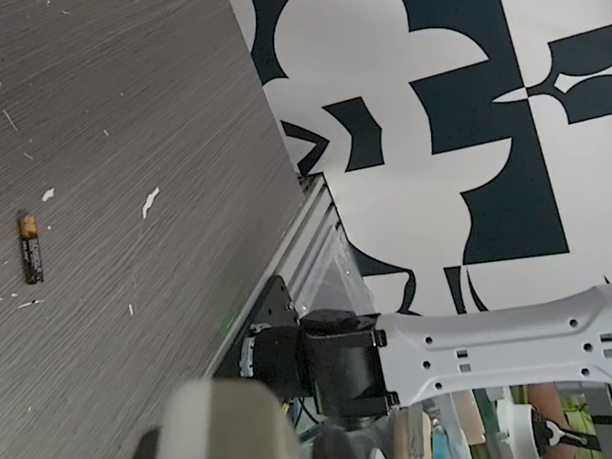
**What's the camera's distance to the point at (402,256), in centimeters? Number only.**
88.0

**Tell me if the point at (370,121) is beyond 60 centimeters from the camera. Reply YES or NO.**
YES

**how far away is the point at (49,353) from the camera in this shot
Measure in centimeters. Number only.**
40.1

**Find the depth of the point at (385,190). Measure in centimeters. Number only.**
83.3

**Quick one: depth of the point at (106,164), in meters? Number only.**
0.468

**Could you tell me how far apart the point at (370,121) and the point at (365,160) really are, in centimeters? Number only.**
5.5

